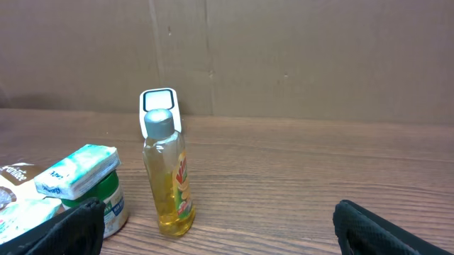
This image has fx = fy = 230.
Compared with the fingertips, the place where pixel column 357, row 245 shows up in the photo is lower.
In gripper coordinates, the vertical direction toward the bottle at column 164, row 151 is down.
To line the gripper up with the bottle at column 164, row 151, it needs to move 6.6 cm left.
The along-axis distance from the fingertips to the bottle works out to 14.5 cm.
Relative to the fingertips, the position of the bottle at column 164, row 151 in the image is higher.
